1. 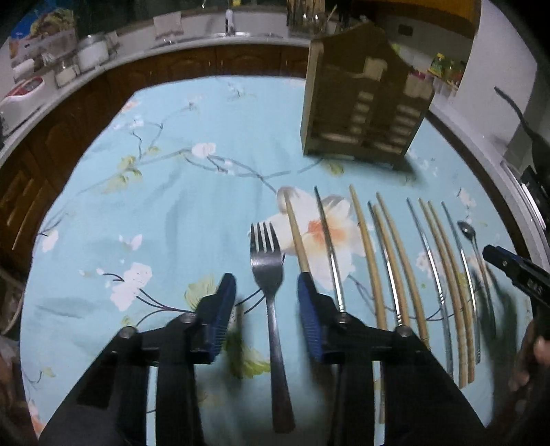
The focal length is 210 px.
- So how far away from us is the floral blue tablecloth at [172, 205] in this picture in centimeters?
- ~19.3 cm.
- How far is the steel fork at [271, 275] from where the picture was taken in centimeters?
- ~16.0 cm.
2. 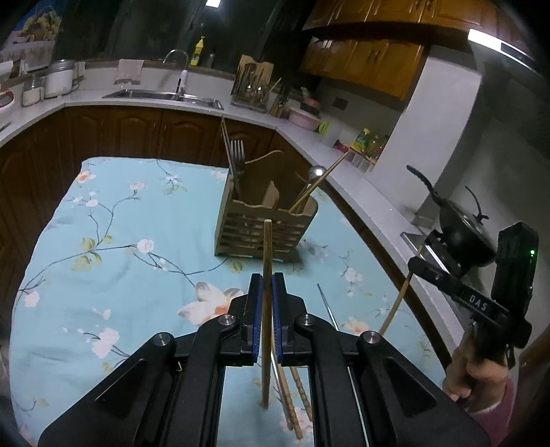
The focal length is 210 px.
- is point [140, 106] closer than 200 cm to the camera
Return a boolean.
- True
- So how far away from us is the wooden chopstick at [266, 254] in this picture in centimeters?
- ~13.1 cm.
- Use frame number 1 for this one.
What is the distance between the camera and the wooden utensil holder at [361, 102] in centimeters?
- ~18.4 cm.
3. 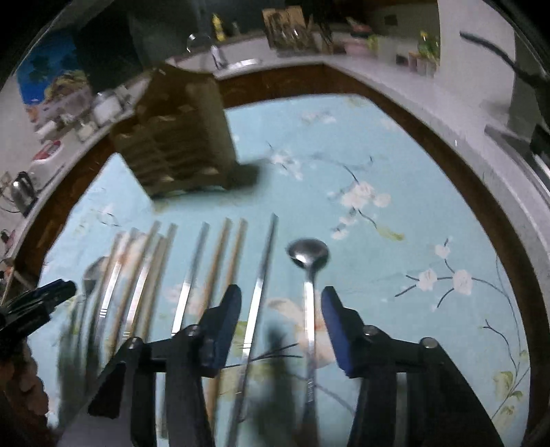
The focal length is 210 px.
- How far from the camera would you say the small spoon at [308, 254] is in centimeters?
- ~18.3 cm.
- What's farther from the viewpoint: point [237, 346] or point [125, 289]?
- Point [125, 289].
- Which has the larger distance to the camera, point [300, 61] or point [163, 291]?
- Point [300, 61].
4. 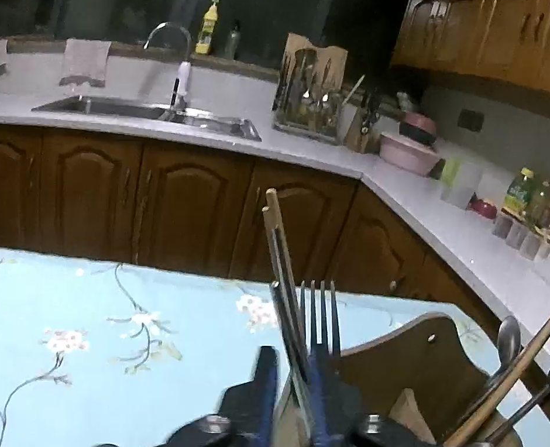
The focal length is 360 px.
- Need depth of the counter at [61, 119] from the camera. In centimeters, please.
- ~96.1 cm.
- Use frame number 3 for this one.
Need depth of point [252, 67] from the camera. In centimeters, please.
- ~88.6 cm.
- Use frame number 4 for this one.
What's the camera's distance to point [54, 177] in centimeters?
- ~103.2 cm.
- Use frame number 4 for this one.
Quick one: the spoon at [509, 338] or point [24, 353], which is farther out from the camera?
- Point [24, 353].
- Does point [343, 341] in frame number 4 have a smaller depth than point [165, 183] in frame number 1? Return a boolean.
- False
